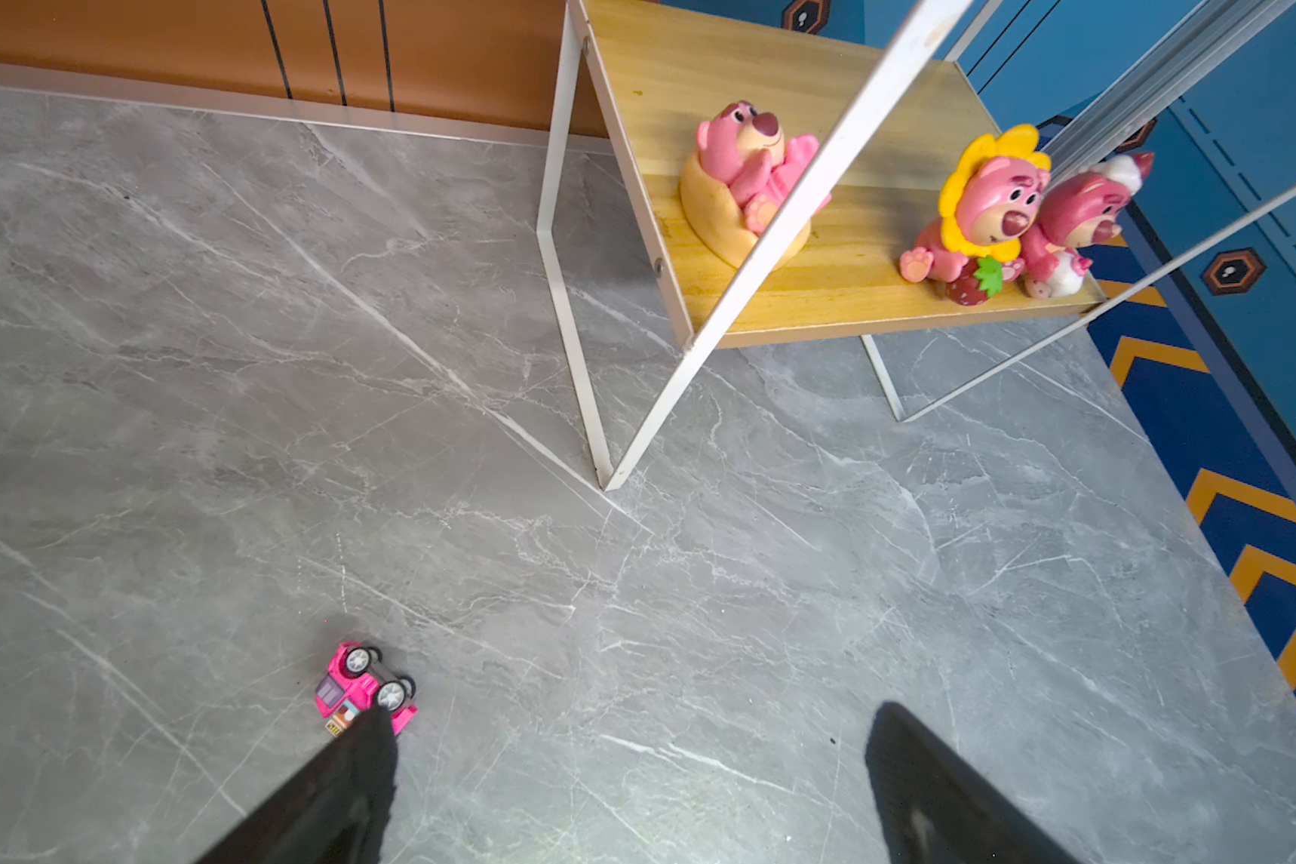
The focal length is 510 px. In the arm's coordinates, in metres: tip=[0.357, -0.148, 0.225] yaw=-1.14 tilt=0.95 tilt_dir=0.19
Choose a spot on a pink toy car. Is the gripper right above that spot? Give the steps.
Pink toy car: at (360, 684)
Where the gripper would land: (509, 718)
Gap right in the image ≈ -0.071 m
Gap up in the image ≈ 0.015 m
Image right, in the arm's axes = (cos(yaw), sin(yaw)) = (cos(-1.14), sin(-1.14)) = (0.418, -0.909)
Image up, in the arm's axes = (-sin(yaw), cos(yaw)) = (0.909, 0.418)
Move = gap right * image right + gap up * image up = -0.071 * (0.418, -0.909) + 0.015 * (0.909, 0.418) = (-0.016, 0.071) m
Target = tip + move = (0.357, -0.148) + (-0.016, 0.071) = (0.341, -0.077) m
Length of the move = sqrt((-0.016)^2 + 0.071^2) = 0.073 m
Lined up (within 0.02 m)? 0.073 >= 0.02, so no
